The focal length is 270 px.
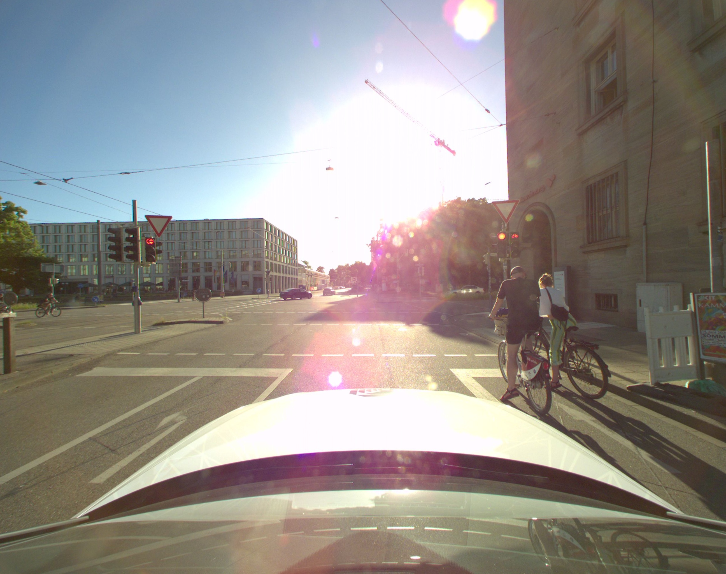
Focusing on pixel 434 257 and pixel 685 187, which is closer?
pixel 685 187

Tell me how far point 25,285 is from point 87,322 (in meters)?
40.6

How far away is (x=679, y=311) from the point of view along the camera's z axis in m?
3.70

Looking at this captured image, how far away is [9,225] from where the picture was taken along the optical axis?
38.8 m

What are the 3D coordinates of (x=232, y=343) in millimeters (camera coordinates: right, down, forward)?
(-3797, 1600, 7592)

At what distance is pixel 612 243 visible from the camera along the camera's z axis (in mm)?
8199

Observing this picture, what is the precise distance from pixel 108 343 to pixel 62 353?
3.15ft

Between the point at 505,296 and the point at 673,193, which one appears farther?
the point at 673,193

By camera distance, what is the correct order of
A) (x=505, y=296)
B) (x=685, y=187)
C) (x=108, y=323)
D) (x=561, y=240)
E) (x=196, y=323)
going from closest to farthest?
(x=505, y=296) → (x=685, y=187) → (x=561, y=240) → (x=196, y=323) → (x=108, y=323)

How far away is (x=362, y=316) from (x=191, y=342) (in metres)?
8.11

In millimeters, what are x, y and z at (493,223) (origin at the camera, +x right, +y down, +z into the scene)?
(19519, -9394, 42097)

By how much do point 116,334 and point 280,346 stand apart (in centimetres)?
655

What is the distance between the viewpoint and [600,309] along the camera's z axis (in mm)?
8898

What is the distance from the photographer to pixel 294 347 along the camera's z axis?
716cm

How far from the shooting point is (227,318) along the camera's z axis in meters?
13.6

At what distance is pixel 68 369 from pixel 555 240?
48.9ft

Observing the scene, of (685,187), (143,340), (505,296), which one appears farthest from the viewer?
(143,340)

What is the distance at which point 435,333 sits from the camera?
353 inches

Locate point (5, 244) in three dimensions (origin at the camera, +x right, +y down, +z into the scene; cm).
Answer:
(-5065, -565, 3792)

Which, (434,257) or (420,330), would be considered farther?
(434,257)

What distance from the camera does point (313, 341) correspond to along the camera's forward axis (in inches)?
307

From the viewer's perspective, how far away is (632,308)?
7.77 m

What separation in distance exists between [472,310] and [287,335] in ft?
38.5
